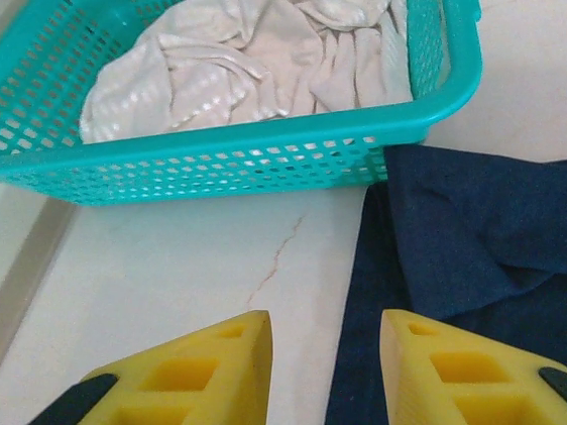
To push the basket at [92, 7] off the farther of the photo's left and right edges, which side of it do I poke, right or left?
(A) right
(B) left
Answer:
(B) left
Should a rope on the navy cloth at [514, 251] be pulled leftwards to centre it in the frame?
(A) yes
(B) no
Answer:
(A) yes
